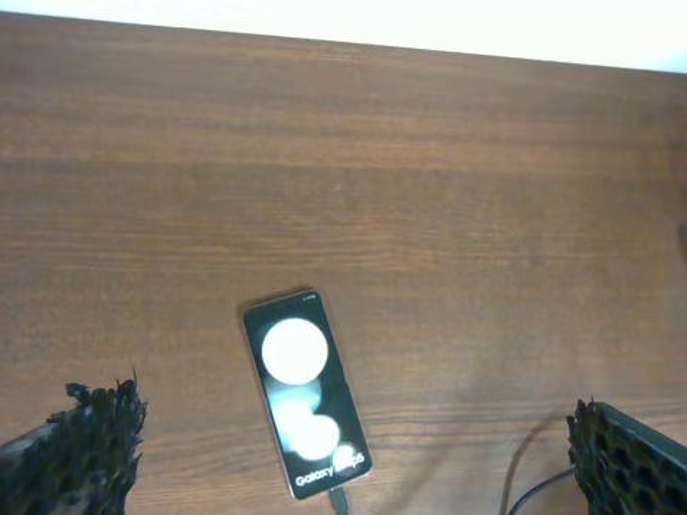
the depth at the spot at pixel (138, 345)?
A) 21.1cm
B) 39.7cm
B
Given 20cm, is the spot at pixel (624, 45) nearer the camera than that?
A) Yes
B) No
B
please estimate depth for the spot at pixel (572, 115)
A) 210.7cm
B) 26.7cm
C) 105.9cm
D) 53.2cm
D
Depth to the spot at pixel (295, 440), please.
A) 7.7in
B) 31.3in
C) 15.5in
C
